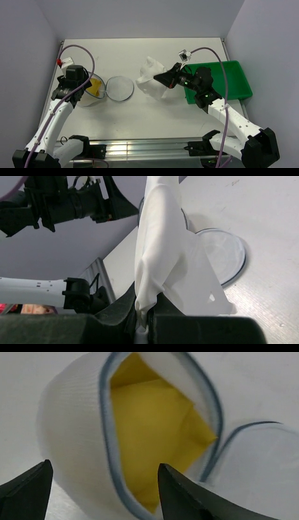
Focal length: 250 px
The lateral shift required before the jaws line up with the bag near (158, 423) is 4.6 cm to the right.
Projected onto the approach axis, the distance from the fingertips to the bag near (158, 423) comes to 8.5 cm.
